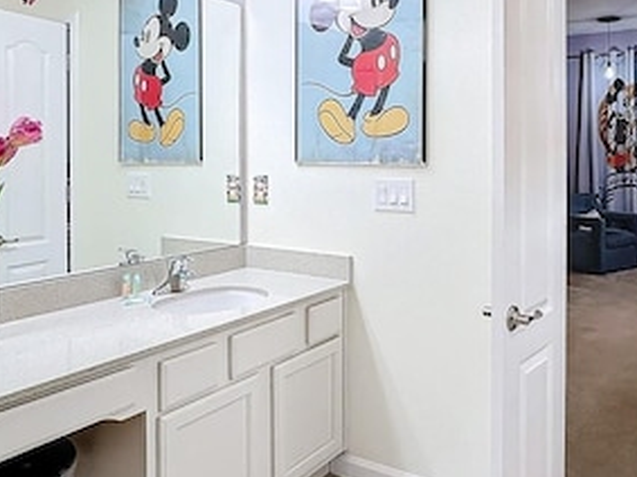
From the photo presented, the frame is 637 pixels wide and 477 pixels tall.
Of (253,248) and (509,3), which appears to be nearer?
(509,3)

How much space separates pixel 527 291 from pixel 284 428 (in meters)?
1.05

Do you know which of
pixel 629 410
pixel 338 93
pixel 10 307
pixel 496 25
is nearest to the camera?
pixel 496 25

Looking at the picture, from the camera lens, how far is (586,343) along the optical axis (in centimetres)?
423

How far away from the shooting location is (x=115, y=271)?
7.86 ft

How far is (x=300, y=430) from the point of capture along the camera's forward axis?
242cm

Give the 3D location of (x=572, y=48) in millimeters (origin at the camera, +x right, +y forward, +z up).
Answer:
(3140, 6971, 2344)

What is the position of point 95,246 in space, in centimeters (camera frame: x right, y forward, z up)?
(-79, 233, -1)

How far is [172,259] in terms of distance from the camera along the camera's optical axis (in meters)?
2.58

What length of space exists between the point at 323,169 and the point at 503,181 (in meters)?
1.10

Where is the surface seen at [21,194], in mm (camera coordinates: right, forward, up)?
(-941, 2083, 160)

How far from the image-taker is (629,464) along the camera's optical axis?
2.66 meters

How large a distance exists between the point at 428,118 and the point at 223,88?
0.96 m

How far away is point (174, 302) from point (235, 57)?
1.10m

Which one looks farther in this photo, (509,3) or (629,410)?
(629,410)

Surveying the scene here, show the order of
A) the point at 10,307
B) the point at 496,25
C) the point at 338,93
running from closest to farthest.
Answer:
the point at 496,25 < the point at 10,307 < the point at 338,93

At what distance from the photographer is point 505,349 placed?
1.67 meters

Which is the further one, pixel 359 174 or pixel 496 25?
pixel 359 174

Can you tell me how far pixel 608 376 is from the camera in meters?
3.61

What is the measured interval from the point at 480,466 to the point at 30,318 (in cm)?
165

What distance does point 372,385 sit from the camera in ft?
8.52

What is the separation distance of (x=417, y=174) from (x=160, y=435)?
4.05 ft

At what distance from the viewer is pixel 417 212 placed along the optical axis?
2.36 meters
